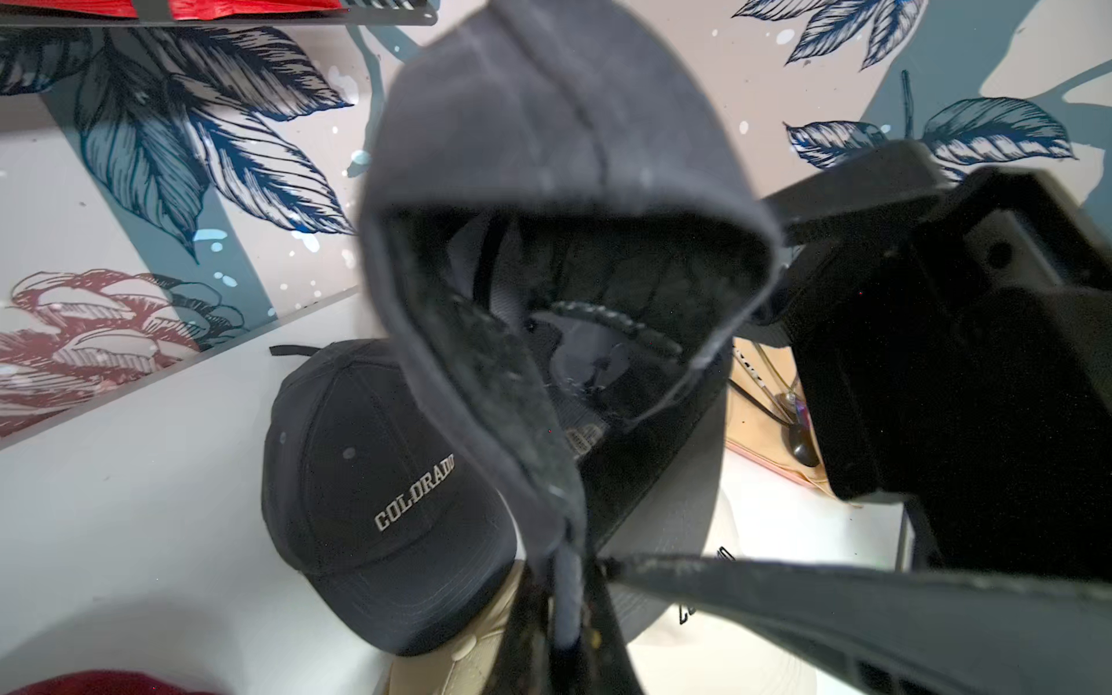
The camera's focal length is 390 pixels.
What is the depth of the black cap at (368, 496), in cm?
30.5
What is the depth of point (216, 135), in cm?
39.7
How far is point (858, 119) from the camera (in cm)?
50.8
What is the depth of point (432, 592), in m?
0.312
